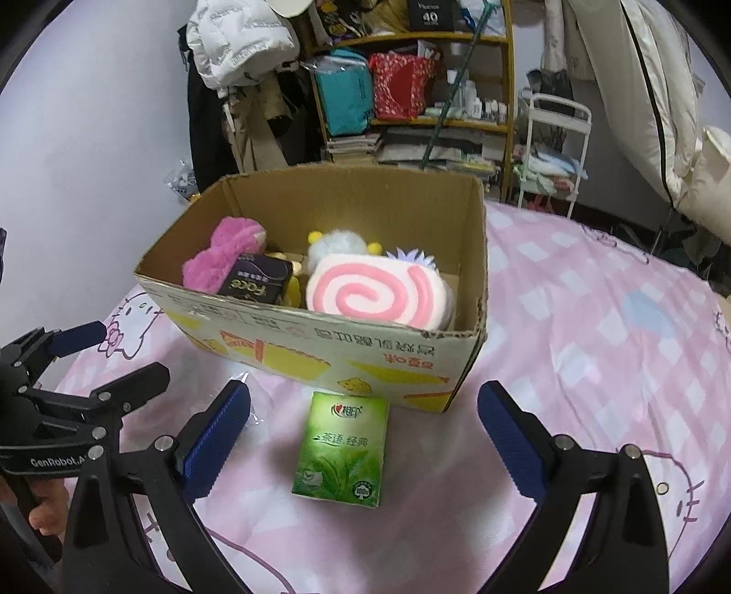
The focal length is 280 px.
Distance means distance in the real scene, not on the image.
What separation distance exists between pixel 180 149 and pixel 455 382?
1317mm

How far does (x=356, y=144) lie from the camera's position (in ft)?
3.003

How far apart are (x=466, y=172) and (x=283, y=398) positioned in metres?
0.984

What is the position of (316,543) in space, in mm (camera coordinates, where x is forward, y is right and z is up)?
(135, -32, -160)

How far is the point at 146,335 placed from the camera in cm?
27.2

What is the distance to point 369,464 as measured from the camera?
0.152 metres

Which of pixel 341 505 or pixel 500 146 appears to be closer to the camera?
pixel 341 505

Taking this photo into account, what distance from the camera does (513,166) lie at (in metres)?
0.747

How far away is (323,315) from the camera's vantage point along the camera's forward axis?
121mm

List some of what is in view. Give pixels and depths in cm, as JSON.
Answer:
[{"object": "cardboard box", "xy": [347, 357], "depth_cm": 14.8}, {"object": "green tissue pack", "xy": [343, 453], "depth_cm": 15.6}, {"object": "dark packet", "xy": [256, 286], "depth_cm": 19.4}, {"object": "pink swirl roll cushion", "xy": [370, 297], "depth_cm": 14.3}, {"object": "white cart", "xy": [553, 151], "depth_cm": 69.6}]

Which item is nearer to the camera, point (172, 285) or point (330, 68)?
point (172, 285)

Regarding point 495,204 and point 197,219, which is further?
point 495,204

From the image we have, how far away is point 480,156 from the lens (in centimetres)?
87.1

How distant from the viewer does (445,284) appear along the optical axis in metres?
0.138

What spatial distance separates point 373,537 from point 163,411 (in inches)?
8.53

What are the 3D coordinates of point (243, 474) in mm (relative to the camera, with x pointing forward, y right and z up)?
(170, -91, -129)

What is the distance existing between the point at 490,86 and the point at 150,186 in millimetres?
1413

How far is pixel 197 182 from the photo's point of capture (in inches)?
35.48
